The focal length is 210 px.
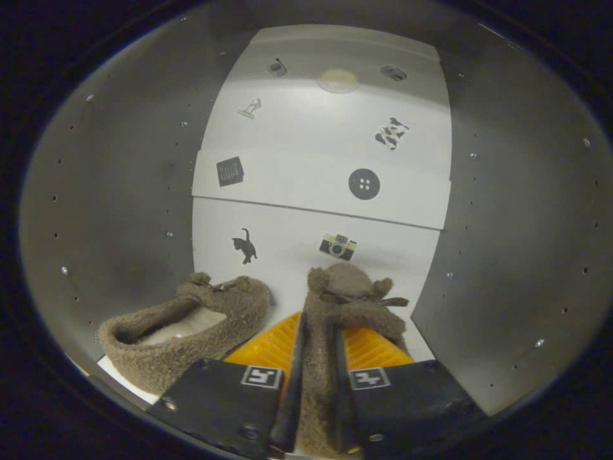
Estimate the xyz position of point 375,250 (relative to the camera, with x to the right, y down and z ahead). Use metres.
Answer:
(0.084, 0.029, 0.245)

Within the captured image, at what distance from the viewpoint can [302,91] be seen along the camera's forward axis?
22.4cm

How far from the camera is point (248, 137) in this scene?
0.795 ft

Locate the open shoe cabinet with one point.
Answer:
[122,191]

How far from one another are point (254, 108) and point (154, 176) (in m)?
0.16

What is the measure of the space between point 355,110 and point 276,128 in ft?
0.35

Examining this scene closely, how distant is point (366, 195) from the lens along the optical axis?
23.6cm

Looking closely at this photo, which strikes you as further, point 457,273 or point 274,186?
point 274,186

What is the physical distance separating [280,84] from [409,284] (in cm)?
36.7

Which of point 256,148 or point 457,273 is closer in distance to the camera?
point 457,273

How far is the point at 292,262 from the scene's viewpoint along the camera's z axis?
261 mm

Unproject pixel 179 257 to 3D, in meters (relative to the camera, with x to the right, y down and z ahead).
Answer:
(-0.177, 0.042, 0.250)

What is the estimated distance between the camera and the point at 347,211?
242 mm

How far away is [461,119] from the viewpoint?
0.574ft

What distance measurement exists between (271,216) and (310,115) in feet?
0.52

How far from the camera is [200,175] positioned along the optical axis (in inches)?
10.07

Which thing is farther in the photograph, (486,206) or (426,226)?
(426,226)

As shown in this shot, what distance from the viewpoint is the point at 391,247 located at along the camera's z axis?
0.793ft

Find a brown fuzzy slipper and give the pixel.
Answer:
(346, 287)
